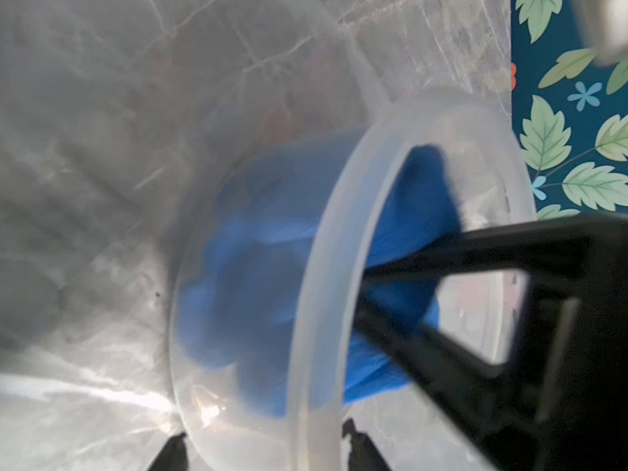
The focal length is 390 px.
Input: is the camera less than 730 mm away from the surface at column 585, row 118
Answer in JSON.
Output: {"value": true}
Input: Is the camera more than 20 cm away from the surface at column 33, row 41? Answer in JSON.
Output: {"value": false}
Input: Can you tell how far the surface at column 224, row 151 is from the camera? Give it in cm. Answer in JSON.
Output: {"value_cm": 14.8}
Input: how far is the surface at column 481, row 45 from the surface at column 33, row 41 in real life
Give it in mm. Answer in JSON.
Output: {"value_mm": 344}
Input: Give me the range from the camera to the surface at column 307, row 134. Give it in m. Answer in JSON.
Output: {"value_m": 0.183}
